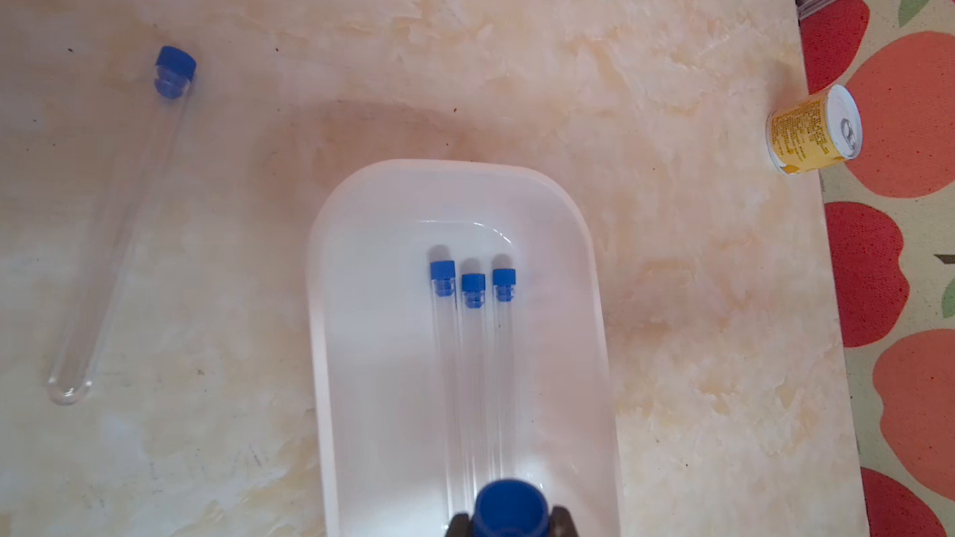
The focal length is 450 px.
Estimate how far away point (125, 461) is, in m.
0.206
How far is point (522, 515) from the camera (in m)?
0.084
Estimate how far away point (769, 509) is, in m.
0.445
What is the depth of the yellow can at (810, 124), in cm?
45.0
